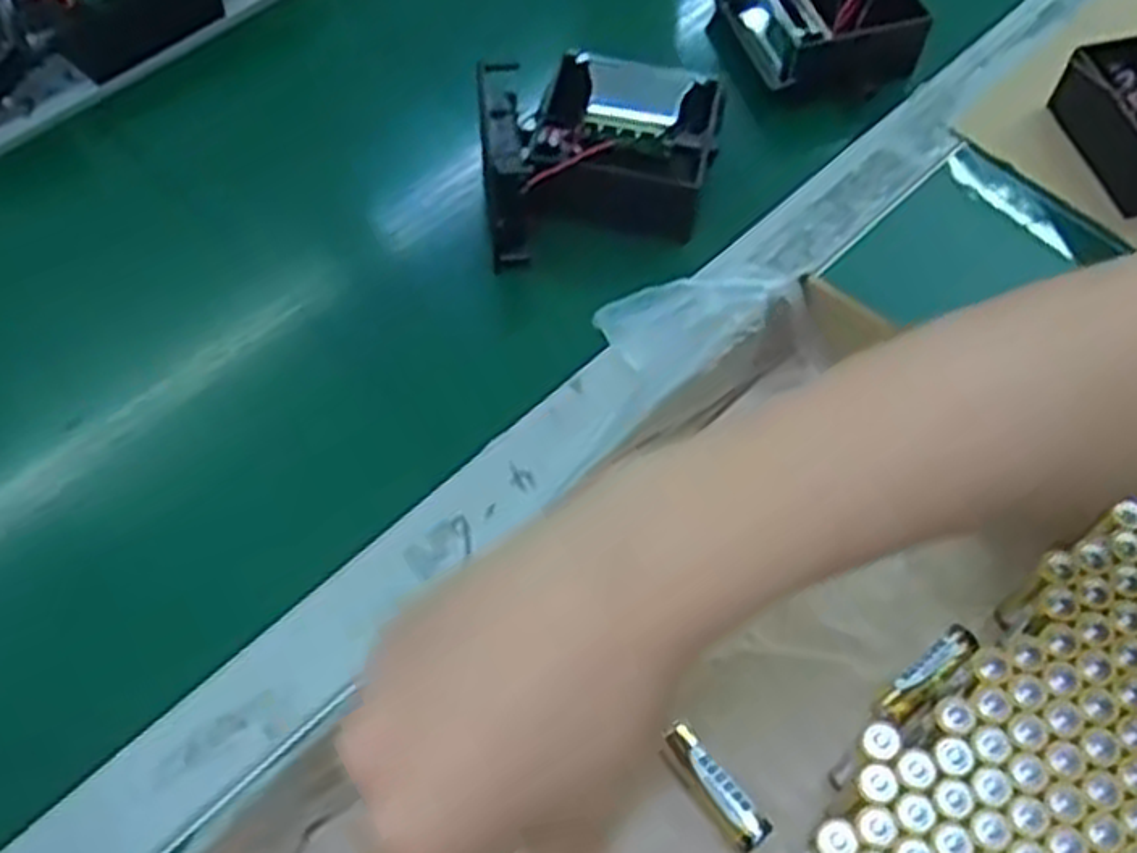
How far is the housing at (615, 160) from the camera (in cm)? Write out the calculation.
Opposite edges: (480, 151), (717, 151)
Physical span ≈ 11.7 cm
Apparent span = 717 - 480 = 237 px
Focal length ≈ 1110 px
Distance from the camera = focal length × physical span / apparent span = 1110 × 11.7 / 237 = 54.8 cm
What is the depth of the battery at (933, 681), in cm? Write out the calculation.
Opposite edges: (878, 719), (971, 631)
Physical span ≈ 4.9 cm
Apparent span = √((971 - 878)² + (719 - 631)²) = 128 px
Distance from the camera = focal length × physical span / apparent span = 1110 × 4.9 / 128 = 42.5 cm
